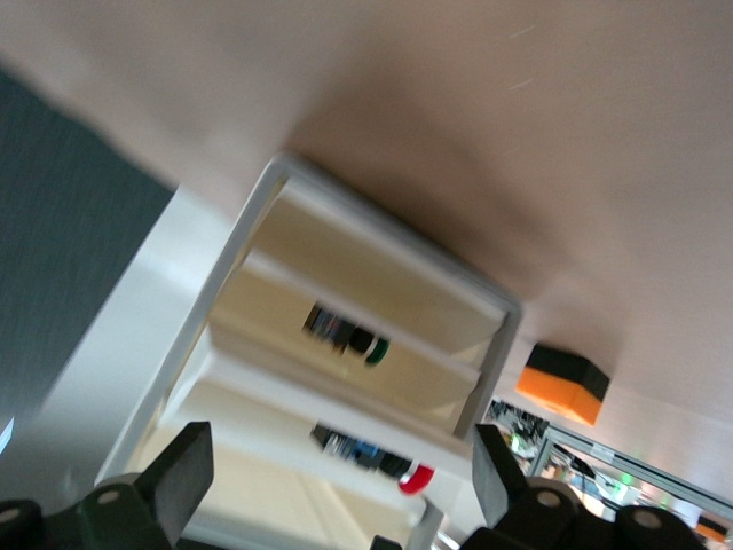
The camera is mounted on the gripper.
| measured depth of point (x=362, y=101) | 0.248 metres. |
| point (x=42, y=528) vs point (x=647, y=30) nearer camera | Point (x=42, y=528). |
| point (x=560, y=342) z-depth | 0.507 metres. |
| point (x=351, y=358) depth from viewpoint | 0.430 metres. |
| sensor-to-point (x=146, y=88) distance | 0.391 metres. |
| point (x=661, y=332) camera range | 0.345 metres. |
